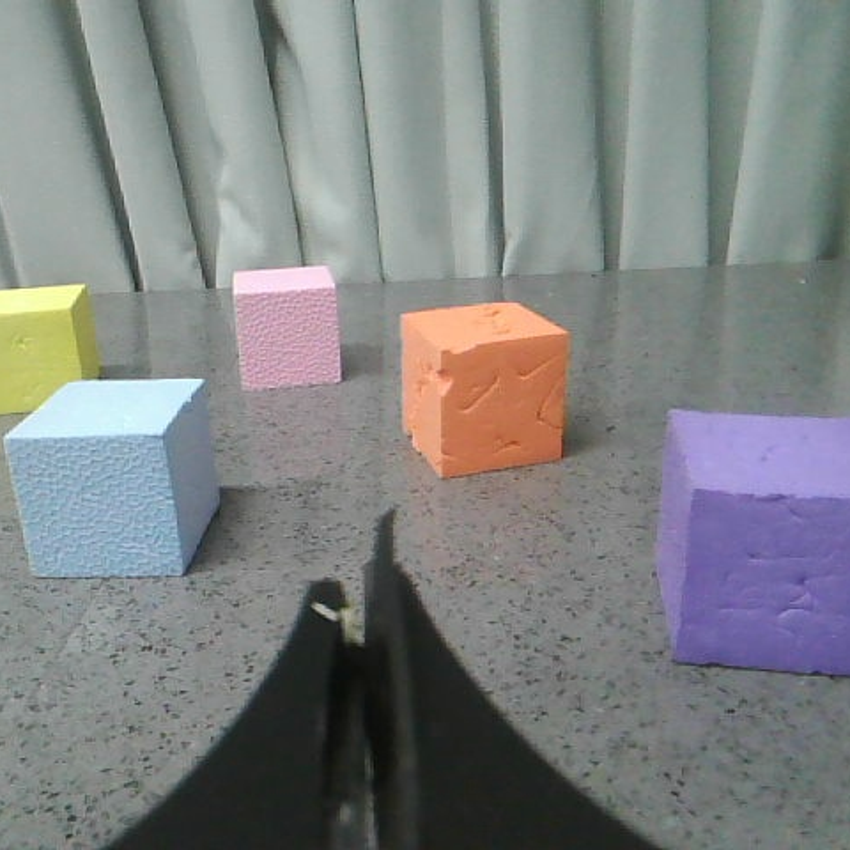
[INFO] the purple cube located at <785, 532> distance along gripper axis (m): 0.119
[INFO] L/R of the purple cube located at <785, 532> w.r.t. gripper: right
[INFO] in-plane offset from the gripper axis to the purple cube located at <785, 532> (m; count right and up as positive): [0.118, -0.048]
